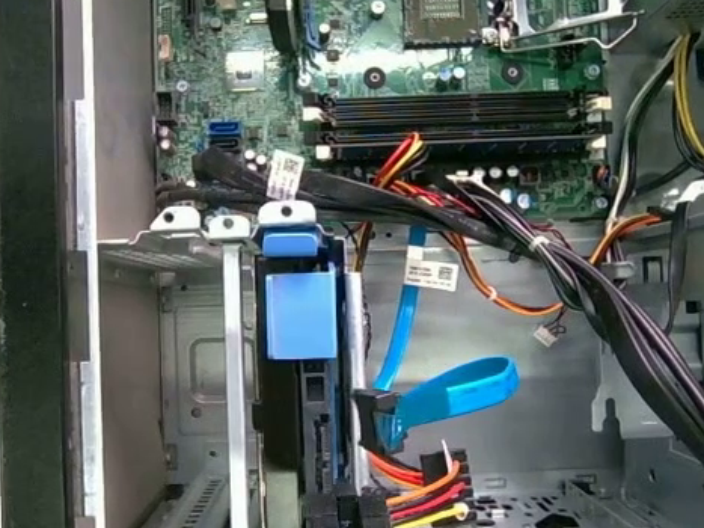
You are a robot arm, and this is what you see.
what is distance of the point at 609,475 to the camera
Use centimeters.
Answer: approximately 33.7 centimeters
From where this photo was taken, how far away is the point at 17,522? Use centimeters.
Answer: approximately 15.5 centimeters
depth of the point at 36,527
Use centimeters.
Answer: approximately 15.5 centimeters
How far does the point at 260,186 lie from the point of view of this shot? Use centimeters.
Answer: approximately 25.6 centimeters
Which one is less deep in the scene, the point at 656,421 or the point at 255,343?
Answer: the point at 255,343
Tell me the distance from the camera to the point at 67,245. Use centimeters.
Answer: approximately 16.5 centimeters
